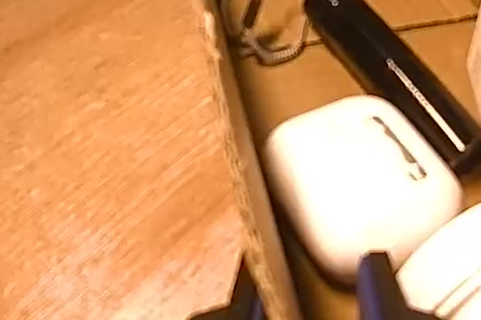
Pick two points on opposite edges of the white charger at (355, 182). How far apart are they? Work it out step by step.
Physical size ≈ 4.2 cm
Opposite edges: (295, 228), (419, 134)
Size in pixels = √((419 - 295)² + (228 - 134)²) = 156 px
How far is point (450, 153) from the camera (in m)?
0.15
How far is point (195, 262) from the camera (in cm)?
14.6
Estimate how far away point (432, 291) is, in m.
0.10
